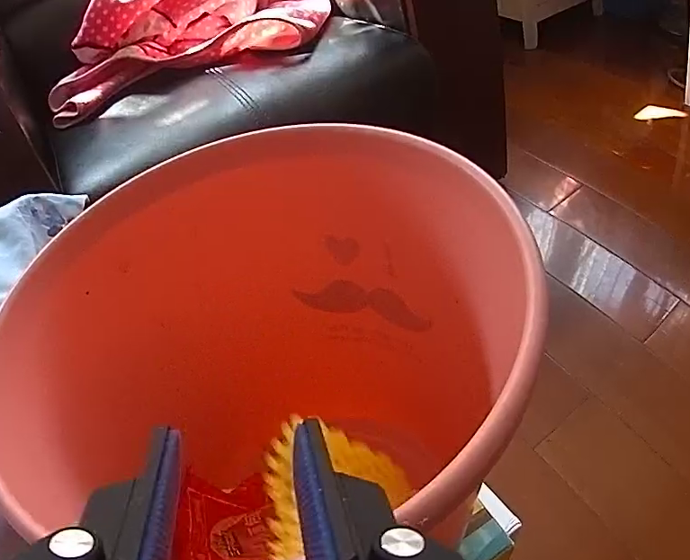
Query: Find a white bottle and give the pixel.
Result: I can't find the white bottle in this picture.
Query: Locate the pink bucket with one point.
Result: 258,145
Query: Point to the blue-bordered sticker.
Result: I don't see the blue-bordered sticker anywhere in the frame.
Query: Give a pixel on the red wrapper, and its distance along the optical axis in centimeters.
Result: 222,527, 26 centimetres
